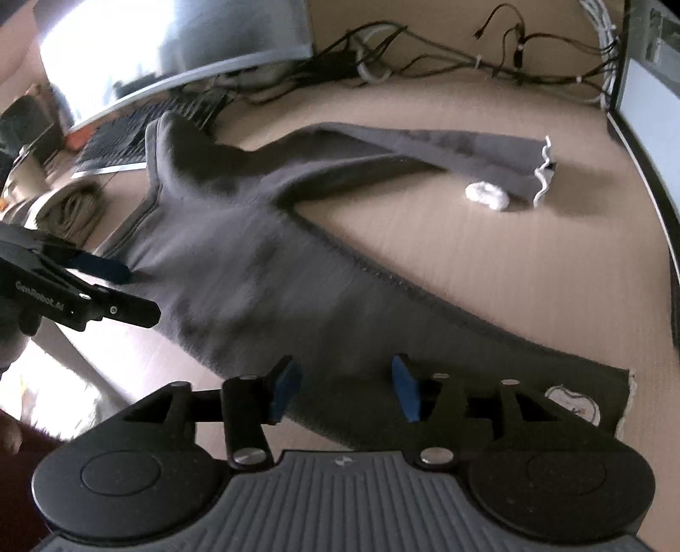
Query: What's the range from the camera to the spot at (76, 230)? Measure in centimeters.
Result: about 30.3 centimeters
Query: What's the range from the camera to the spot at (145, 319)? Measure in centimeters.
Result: about 18.2 centimeters
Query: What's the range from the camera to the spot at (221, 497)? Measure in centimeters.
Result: about 4.3 centimeters
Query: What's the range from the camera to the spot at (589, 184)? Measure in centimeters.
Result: about 23.1 centimeters
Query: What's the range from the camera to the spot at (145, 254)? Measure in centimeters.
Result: about 25.2 centimeters
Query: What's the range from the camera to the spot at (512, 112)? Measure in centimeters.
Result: about 31.4 centimeters
